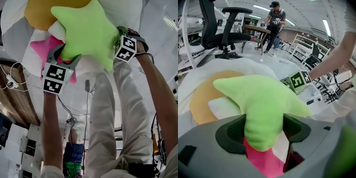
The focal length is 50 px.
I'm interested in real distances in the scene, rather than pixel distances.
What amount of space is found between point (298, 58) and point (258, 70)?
4.666 meters

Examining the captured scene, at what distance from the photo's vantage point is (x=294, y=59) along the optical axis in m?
2.650

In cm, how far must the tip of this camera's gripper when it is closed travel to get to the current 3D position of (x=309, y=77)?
21.4

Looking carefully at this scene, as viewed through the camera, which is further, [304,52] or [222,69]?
[304,52]

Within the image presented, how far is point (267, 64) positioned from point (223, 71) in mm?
913

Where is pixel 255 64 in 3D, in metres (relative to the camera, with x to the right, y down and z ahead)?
(-0.095, -0.201, 0.404)

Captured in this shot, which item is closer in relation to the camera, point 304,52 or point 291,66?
point 291,66

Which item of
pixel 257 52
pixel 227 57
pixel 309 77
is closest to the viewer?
pixel 309 77

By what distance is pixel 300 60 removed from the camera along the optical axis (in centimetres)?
338.3

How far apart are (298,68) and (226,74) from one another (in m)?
0.887

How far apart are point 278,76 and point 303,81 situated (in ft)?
2.427

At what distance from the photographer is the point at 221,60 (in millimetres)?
319

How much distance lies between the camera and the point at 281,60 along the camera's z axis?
682 mm

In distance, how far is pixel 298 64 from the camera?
234.1 centimetres

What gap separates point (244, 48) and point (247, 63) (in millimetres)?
1537

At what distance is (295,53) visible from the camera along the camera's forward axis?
143.42 inches

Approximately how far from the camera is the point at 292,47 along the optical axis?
143.65 inches

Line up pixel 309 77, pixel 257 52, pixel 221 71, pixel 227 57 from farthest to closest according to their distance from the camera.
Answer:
pixel 257 52 → pixel 227 57 → pixel 221 71 → pixel 309 77

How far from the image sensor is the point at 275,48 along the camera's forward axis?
2764 mm

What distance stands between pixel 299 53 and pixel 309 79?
4.783 meters

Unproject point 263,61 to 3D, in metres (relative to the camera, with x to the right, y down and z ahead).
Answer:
(-0.063, -0.610, 1.089)

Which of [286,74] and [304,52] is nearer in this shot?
[286,74]

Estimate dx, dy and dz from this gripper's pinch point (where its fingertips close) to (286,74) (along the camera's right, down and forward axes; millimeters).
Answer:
(349, -307, 800)

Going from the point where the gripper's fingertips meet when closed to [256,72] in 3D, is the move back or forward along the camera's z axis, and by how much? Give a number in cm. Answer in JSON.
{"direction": "forward", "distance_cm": 25.4}

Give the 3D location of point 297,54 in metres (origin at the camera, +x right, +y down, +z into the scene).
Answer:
(2.528, -2.798, 3.469)

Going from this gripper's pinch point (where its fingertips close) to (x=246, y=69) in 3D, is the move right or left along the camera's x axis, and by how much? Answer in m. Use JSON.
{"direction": "left", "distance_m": 0.152}

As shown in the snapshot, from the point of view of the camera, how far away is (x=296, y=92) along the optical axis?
0.207m
